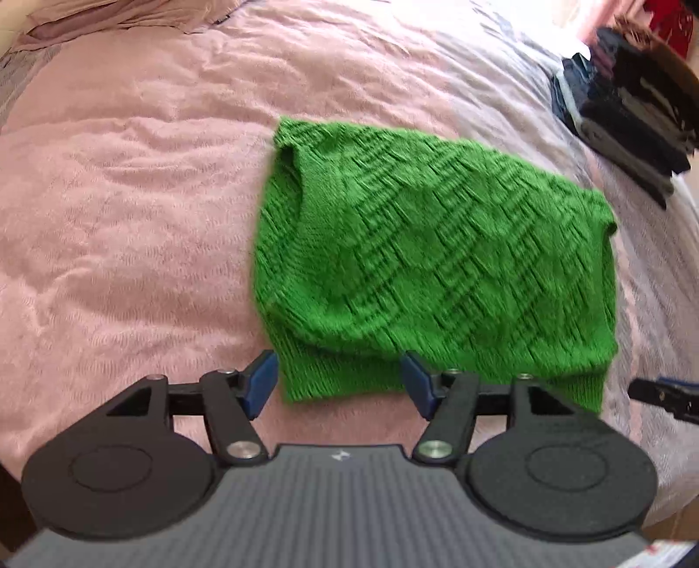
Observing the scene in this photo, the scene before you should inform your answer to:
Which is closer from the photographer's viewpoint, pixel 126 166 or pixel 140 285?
pixel 140 285

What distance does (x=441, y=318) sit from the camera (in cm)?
24.8

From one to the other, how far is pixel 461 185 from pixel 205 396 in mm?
290

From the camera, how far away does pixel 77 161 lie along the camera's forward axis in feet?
0.98

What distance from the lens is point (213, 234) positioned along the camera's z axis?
0.27 m

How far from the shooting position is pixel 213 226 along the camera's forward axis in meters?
0.27

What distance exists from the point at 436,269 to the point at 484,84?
0.42 m

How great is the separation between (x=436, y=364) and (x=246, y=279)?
163mm

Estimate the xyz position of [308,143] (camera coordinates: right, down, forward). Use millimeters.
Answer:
(-35, -136, 314)

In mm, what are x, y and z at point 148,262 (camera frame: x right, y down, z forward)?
(-171, -12, 251)

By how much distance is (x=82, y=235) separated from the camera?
0.841ft

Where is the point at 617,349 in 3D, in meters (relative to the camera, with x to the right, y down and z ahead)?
(0.298, 0.080, 0.251)

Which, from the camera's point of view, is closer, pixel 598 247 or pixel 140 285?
pixel 140 285

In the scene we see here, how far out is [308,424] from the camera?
220 mm

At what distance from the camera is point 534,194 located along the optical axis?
0.949 ft

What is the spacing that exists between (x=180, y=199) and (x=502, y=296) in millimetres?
312

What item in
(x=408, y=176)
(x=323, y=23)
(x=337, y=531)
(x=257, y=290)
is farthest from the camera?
(x=323, y=23)

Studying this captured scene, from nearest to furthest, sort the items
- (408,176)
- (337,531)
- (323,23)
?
(337,531), (408,176), (323,23)

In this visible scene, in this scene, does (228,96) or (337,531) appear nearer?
(337,531)

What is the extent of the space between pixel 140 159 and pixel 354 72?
0.32 m

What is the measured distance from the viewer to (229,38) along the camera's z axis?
451mm

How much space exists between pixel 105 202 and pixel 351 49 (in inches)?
16.97

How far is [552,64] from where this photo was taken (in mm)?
592
